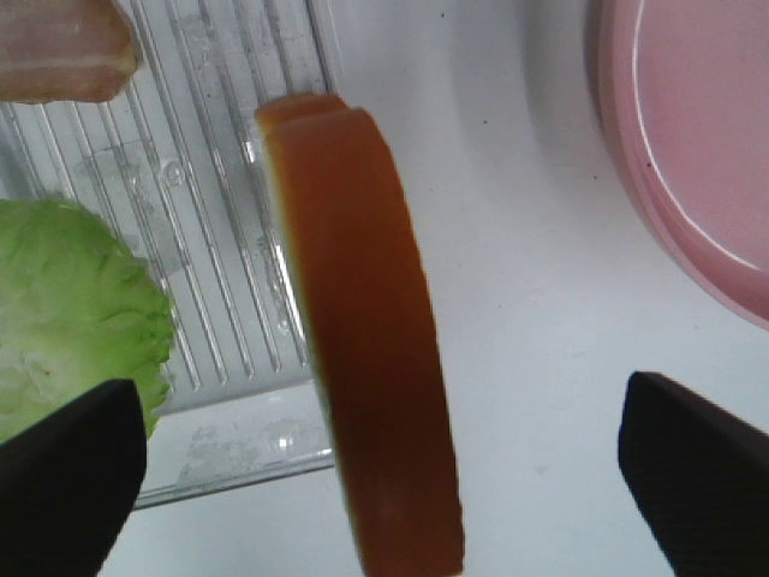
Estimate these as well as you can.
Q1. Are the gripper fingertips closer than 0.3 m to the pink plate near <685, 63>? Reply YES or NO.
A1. YES.

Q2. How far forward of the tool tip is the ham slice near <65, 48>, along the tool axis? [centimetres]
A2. 11.6

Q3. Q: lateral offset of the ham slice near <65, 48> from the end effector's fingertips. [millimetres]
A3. left: 106

